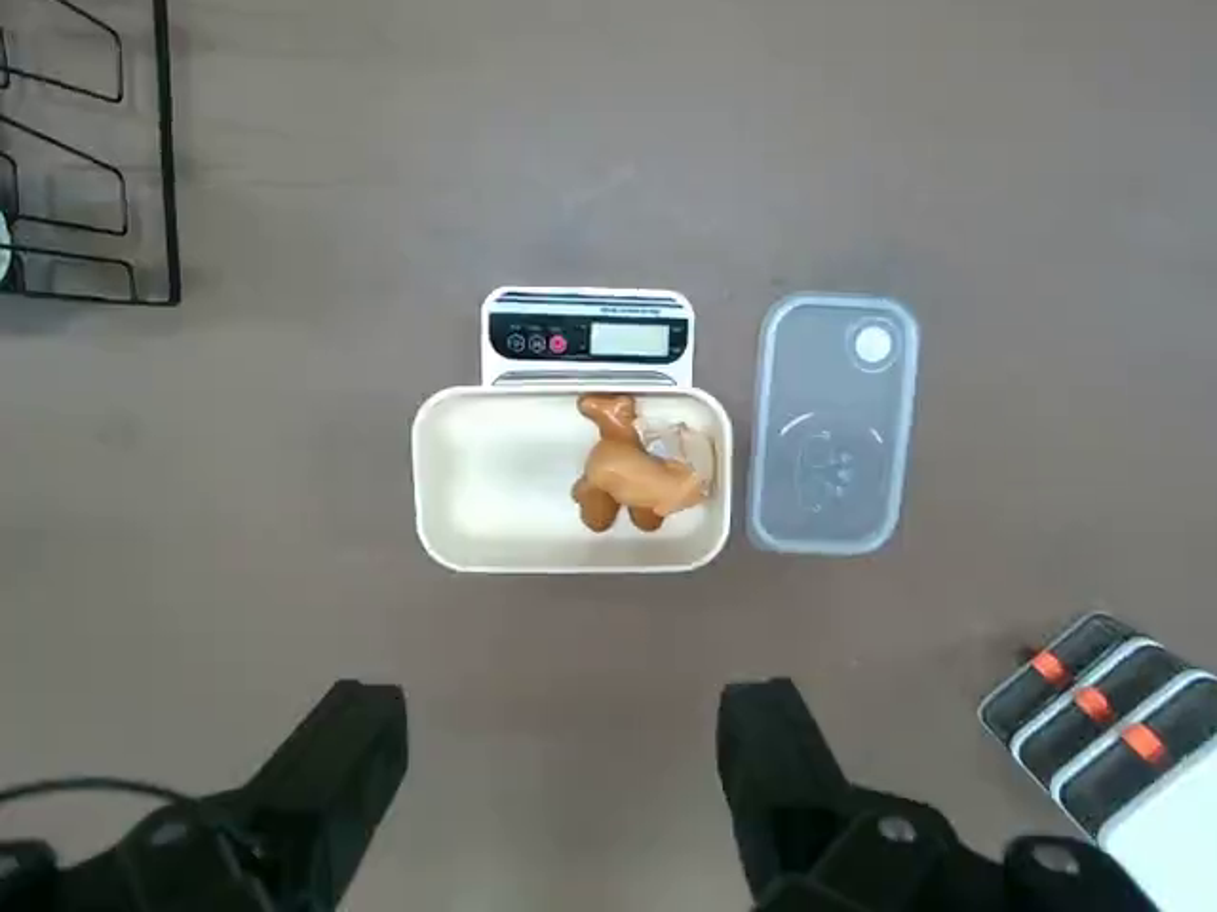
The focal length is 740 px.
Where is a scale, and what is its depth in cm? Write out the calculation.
Pixel: (542, 333)
Edge pixels: (481, 335), (692, 337)
Size in pixels = sqrt((692 - 481)**2 + (337 - 335)**2) = 211 px
Real size ~ 14.8 cm
Depth = focal length * real size / size in pixels = 740 * 14.8 / 211 = 51.9 cm
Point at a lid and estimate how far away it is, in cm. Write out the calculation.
Pixel: (839, 356)
Edge pixels: (824, 553), (842, 297)
Size in pixels = sqrt((842 - 824)**2 + (553 - 297)**2) = 257 px
Real size ~ 19.2 cm
Depth = focal length * real size / size in pixels = 740 * 19.2 / 257 = 55.3 cm
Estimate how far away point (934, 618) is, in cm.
57.8
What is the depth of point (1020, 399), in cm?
54.5
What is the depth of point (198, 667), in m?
0.583
